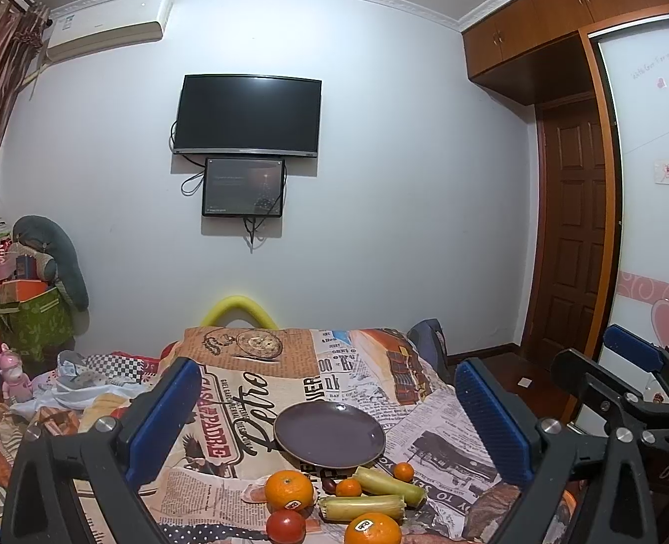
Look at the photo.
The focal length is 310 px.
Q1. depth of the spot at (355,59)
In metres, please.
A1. The spot at (355,59) sits about 1.48 metres away.

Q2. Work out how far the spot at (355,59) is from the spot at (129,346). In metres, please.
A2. 2.10 metres or so.

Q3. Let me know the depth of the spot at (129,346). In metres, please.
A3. Somewhere near 1.39 metres.

